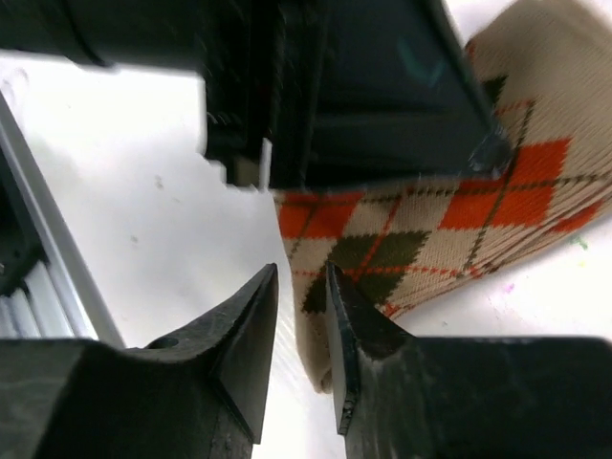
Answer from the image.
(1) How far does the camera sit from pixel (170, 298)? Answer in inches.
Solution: 8.8 inches.
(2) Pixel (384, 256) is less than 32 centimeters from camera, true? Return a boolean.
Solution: True
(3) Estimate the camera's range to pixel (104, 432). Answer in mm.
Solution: 38 millimeters.
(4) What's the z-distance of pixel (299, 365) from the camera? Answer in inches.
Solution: 7.2 inches.
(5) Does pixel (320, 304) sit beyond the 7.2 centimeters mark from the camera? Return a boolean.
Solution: True
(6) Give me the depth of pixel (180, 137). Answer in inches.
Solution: 9.6 inches.
